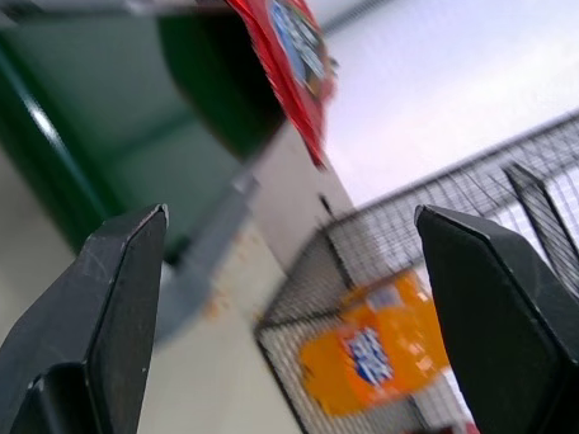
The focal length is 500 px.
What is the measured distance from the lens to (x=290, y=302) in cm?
39.0

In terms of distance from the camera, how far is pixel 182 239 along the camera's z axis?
15.9 cm

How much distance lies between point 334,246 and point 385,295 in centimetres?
17.2

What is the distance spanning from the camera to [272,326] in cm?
35.9

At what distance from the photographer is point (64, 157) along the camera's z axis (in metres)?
0.132

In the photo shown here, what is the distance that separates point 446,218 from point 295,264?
1.127 ft

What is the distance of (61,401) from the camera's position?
0.061 meters

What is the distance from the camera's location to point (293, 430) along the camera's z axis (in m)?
0.328

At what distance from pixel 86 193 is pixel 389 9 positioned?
35.15 inches

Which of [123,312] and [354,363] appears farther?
[354,363]

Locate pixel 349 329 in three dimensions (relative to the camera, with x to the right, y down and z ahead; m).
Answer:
(0.040, 0.075, 0.341)

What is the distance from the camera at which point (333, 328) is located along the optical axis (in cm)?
35.0

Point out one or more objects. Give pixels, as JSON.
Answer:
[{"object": "bag", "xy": [273, 17]}]

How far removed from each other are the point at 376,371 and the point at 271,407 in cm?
7.4

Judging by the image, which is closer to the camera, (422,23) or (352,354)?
(352,354)

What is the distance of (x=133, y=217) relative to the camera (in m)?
0.092

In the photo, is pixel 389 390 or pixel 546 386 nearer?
pixel 546 386

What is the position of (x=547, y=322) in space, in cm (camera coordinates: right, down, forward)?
(3.4, 1.4, 6.8)
